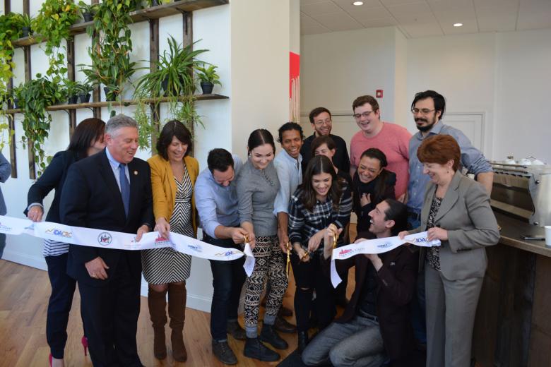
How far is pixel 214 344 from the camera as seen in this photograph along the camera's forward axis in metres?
2.90

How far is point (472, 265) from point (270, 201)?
1285 millimetres

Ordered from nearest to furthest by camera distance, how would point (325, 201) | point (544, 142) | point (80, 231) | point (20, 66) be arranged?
1. point (80, 231)
2. point (325, 201)
3. point (20, 66)
4. point (544, 142)

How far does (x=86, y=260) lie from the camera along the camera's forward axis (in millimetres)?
2238

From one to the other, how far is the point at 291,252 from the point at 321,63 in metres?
5.18

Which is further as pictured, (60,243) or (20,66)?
(20,66)

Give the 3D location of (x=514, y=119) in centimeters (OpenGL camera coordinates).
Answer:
(406, 108, -724)

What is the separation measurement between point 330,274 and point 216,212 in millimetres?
841

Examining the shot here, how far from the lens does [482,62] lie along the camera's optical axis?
730cm

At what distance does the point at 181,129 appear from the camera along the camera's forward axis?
2580 mm

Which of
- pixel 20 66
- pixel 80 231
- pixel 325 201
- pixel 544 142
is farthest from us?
pixel 544 142

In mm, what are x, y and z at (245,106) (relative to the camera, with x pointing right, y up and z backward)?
(-249, 635, -3539)

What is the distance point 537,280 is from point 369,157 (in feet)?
3.87

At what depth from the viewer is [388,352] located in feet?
8.38

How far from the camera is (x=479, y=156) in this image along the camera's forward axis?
2586mm

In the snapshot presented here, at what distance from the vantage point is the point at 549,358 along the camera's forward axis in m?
2.23

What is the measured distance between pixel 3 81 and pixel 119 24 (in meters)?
1.99

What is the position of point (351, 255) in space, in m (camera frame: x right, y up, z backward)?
(0.44, -0.41, -2.45)

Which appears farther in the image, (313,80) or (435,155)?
(313,80)

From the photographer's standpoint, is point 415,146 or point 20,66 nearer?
point 415,146

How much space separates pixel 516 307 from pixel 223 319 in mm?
1784

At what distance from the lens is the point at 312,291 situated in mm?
2861

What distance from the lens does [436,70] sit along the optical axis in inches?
299
